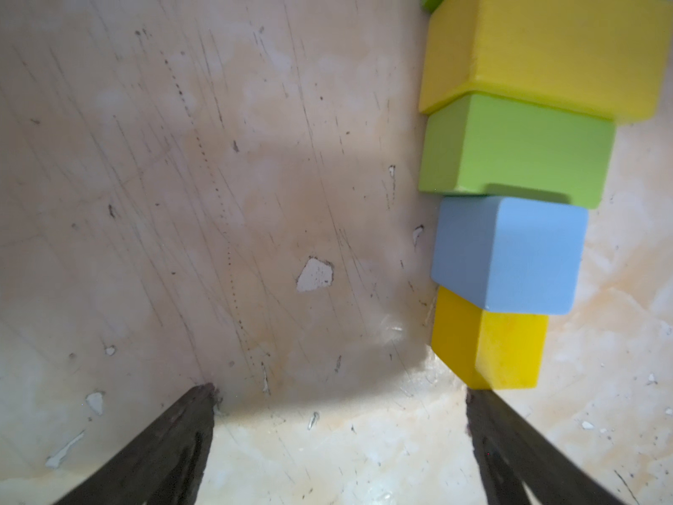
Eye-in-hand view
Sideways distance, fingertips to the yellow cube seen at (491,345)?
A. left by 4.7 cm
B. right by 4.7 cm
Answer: B.
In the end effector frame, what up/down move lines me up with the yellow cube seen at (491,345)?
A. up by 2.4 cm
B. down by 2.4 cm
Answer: A.
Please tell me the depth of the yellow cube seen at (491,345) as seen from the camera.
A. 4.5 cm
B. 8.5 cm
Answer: B.
